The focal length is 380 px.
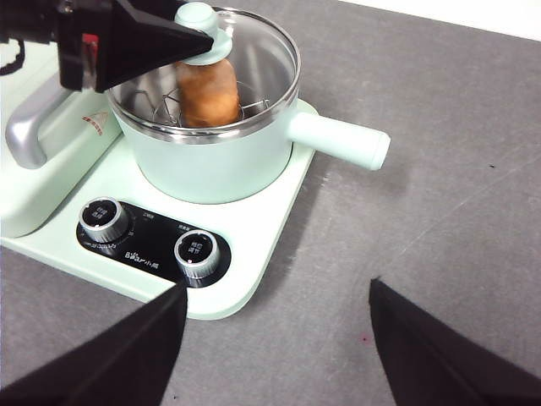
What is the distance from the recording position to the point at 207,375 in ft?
1.03

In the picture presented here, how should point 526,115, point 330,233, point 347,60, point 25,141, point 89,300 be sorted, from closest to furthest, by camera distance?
1. point 25,141
2. point 89,300
3. point 330,233
4. point 526,115
5. point 347,60

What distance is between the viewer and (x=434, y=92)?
1.699 ft

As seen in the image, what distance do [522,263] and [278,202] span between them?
0.814 feet

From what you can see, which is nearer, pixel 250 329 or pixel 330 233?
pixel 250 329

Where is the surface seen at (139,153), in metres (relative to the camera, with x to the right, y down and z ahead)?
(-0.115, -0.040, 0.318)

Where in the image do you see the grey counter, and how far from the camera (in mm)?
[440, 169], 441 mm

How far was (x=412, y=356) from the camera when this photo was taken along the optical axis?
3.55 inches

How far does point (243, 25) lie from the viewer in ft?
1.12

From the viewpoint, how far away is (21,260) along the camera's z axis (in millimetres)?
366

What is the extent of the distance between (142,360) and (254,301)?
0.26m

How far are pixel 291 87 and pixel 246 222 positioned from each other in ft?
0.39

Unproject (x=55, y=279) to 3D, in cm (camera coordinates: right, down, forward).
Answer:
(-20.6, 7.2, 35.6)

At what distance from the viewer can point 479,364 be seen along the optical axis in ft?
0.24

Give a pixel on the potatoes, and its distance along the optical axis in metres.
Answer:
(206, 93), 0.302 metres

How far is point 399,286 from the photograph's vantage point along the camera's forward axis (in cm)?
36.0

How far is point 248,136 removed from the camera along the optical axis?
28.4cm

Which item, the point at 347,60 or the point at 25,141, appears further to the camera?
the point at 347,60

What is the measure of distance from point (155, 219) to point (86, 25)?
158mm
